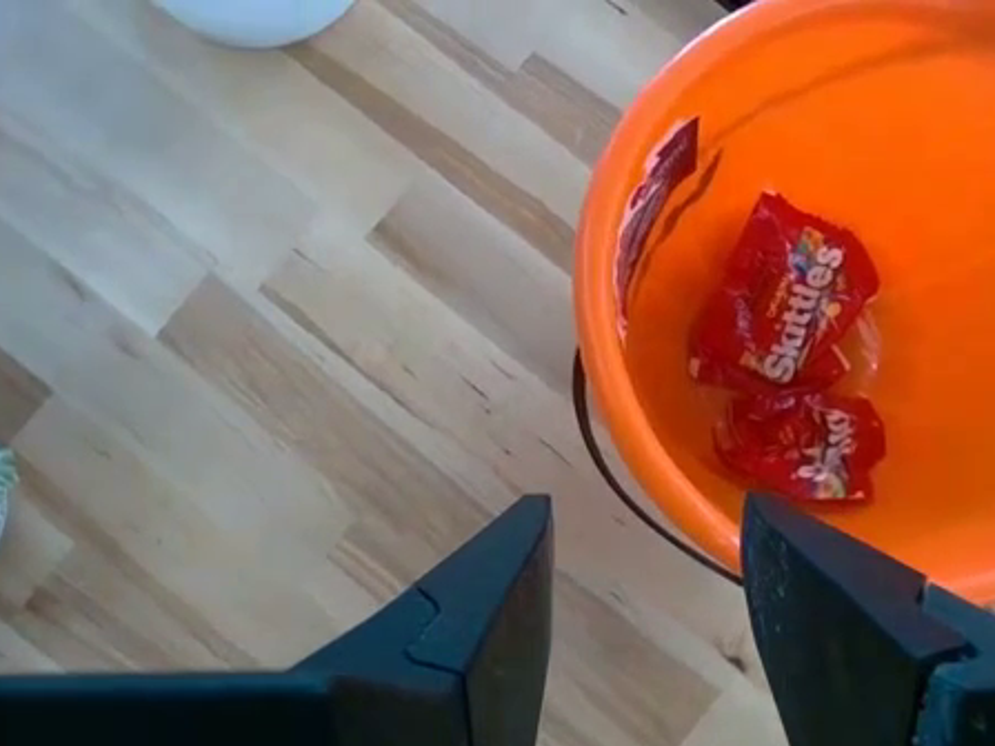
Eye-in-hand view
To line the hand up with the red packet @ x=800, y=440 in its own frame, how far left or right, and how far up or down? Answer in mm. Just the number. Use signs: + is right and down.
[71, 58]
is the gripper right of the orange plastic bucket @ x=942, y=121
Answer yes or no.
no
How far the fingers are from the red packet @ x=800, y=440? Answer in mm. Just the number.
187
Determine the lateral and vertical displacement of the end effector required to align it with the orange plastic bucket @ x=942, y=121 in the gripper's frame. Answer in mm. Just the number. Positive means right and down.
[98, -59]
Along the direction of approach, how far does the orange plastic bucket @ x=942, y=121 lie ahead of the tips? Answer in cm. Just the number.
14.3
